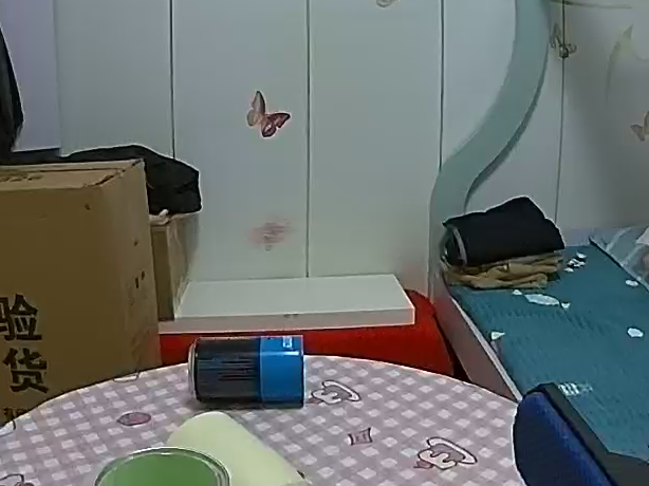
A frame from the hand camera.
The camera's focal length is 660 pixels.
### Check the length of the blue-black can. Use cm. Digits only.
10.7

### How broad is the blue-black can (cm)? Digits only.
6.7

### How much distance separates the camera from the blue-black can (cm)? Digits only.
61.0

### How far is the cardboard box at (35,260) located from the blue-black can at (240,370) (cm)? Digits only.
74.1

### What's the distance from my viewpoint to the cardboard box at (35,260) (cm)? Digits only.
122.6

